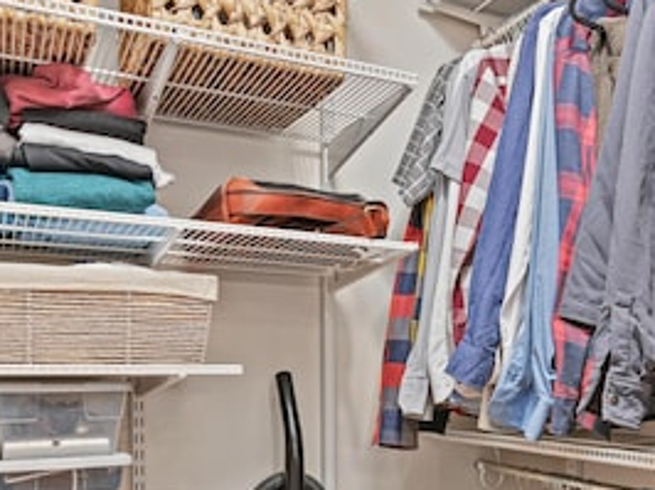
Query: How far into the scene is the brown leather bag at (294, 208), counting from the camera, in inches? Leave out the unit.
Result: 58.0
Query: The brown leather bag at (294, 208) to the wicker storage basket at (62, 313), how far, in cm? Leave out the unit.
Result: 36.4
